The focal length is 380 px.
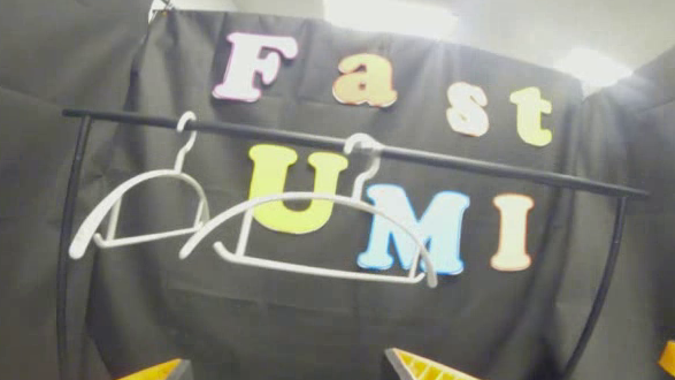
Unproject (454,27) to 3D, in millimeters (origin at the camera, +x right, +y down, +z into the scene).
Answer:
(1214, -1762, 3147)

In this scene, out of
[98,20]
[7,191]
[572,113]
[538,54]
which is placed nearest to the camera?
[7,191]

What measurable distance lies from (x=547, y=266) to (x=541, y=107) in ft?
2.156

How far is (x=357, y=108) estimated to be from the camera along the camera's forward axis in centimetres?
130.9

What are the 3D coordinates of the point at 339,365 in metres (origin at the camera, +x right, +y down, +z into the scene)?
(0.030, 0.651, 1.080)

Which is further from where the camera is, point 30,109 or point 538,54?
point 538,54

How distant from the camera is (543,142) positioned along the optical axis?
1208mm

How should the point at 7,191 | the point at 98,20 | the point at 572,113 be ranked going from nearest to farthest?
the point at 7,191, the point at 98,20, the point at 572,113

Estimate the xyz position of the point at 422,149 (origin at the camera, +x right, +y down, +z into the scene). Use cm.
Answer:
(30.5, -16.0, 127.3)

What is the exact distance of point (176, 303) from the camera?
1076 millimetres

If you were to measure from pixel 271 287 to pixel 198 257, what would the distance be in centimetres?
26.4

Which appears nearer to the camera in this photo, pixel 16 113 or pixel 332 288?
pixel 16 113

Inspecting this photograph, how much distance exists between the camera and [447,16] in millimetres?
3031

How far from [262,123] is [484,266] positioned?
95.6cm

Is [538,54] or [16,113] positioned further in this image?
[538,54]

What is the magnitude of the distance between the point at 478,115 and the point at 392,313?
0.843 metres

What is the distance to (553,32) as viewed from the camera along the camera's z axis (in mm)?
2803

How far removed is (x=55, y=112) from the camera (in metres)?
0.871

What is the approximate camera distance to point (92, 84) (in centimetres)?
102.7

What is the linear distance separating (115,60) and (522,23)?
3357 mm

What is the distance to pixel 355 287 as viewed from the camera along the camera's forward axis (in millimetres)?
1128

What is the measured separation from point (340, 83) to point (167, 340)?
1224 mm

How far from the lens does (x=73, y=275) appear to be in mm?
922
